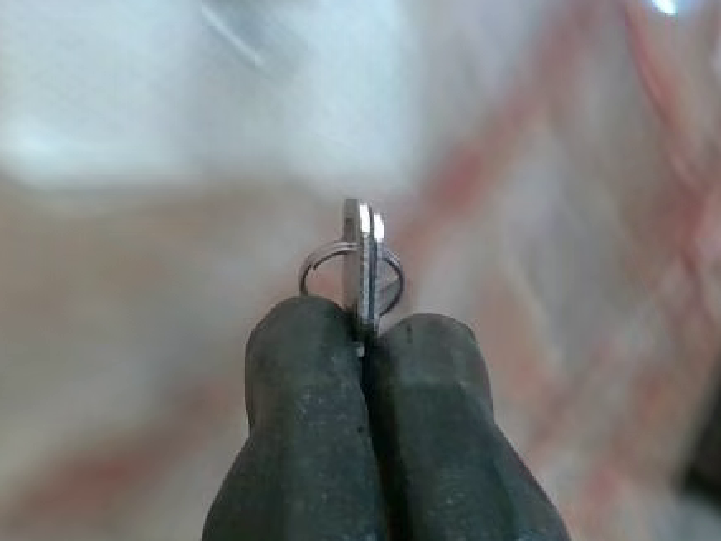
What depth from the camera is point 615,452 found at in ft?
1.34

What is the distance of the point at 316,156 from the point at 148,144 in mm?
41

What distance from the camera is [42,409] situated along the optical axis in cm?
11.9

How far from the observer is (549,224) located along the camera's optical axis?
236 mm

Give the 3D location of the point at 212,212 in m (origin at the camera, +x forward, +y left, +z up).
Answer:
(0.132, 0.029, 0.011)

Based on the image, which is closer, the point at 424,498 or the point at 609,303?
the point at 424,498

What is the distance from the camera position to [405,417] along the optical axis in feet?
0.23

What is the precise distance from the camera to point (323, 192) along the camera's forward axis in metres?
0.15

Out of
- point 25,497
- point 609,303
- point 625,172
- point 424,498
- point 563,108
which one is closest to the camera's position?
point 424,498

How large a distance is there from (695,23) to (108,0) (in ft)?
0.75

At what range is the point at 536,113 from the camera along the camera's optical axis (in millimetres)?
205

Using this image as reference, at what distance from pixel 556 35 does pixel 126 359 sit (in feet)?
0.49

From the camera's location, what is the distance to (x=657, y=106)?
26.2cm

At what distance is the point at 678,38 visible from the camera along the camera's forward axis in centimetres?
25.4

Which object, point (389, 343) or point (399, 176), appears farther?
point (399, 176)

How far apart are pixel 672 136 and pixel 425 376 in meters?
0.25

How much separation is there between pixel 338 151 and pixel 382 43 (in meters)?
0.03

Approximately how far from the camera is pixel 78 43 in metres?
0.10

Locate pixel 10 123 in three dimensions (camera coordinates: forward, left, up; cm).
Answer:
(9.9, 5.3, 2.2)

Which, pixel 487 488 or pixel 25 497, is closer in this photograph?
pixel 487 488

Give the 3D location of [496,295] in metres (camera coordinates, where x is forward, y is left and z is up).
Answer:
(0.228, -0.045, -0.009)

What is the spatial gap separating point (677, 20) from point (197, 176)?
0.20 meters

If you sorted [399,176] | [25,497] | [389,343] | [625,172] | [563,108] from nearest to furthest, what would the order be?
[389,343]
[25,497]
[399,176]
[563,108]
[625,172]
